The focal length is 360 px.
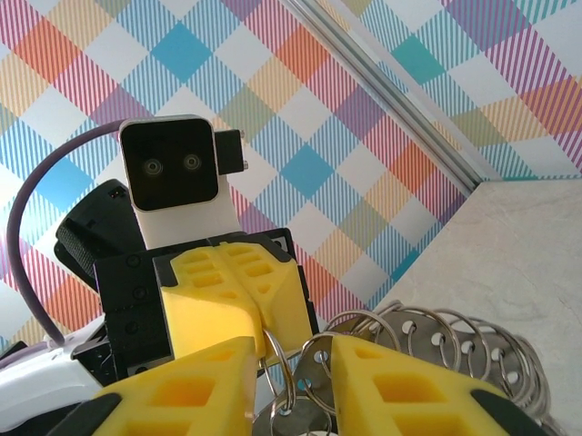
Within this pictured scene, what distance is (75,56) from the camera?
2.222ft

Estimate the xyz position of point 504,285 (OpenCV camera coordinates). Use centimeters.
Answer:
(32.2, 9.9, 52.5)

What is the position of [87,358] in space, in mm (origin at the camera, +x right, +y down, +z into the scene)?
(-155, 108, 275)

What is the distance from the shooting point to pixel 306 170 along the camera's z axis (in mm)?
770

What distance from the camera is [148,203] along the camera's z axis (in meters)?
0.17

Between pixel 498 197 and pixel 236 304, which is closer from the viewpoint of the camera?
pixel 236 304

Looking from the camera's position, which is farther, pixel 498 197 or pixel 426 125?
pixel 426 125

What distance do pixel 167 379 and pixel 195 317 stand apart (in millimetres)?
43

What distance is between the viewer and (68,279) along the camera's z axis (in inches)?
27.81

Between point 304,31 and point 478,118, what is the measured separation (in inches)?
15.41

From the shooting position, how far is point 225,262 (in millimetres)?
144

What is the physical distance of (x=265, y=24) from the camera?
2.403 feet

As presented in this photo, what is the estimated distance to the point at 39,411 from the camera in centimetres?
32.0

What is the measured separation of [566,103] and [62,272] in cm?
90.4

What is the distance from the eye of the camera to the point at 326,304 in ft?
2.63

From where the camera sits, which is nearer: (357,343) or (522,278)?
(357,343)

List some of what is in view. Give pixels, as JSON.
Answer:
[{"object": "keyring", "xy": [436, 350]}]

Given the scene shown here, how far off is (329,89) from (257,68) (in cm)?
15.8
